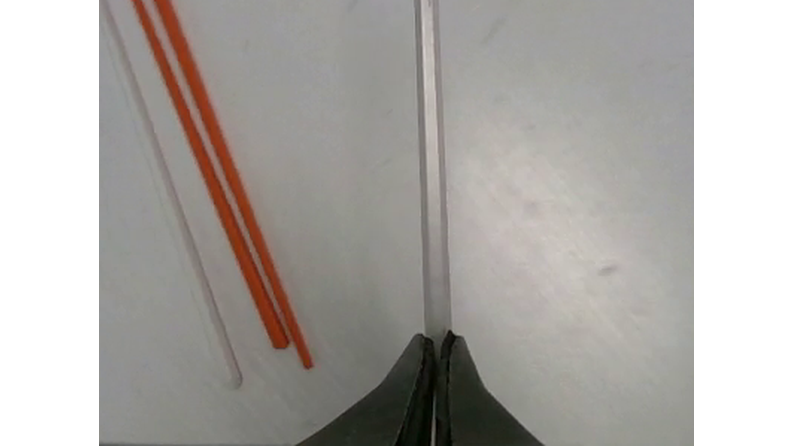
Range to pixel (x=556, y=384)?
Roughly 256 mm from the viewpoint.
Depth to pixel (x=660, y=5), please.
Roughly 270 mm from the viewpoint.
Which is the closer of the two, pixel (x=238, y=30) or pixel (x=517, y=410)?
Closer: pixel (x=517, y=410)
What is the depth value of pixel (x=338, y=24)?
289 mm from the camera.
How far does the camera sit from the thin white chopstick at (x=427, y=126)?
It's about 277 mm away.
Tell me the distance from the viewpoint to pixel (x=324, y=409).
It's about 268 mm away.
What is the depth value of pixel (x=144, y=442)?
That's 277 mm.
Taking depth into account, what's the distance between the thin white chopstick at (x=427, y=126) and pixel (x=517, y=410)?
I get 138 mm.
